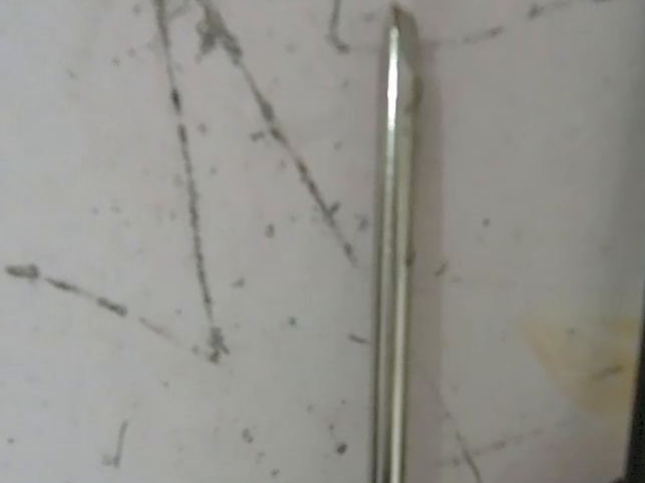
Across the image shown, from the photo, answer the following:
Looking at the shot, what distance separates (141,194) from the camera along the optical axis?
0.290ft

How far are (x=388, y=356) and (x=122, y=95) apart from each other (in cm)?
4.4

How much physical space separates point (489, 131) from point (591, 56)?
0.046ft

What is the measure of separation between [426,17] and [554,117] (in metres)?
0.019

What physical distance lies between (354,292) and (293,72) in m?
0.026

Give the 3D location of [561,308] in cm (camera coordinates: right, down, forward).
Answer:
(3.0, 0.8, 8.3)

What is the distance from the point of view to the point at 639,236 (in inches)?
3.21

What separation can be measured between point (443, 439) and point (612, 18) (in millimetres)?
51

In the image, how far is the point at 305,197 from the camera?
8.6 cm

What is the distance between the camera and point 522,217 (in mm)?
83

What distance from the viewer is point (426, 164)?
8.4 cm

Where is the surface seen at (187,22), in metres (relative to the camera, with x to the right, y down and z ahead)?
(-0.016, -0.023, 0.086)

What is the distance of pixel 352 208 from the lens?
0.085 m

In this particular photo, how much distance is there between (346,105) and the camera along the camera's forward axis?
85mm

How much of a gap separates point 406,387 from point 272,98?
0.122 ft

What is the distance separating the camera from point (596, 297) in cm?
8.2

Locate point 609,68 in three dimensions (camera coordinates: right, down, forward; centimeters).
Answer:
(3.4, -1.8, 8.1)

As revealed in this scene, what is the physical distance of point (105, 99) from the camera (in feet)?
0.289
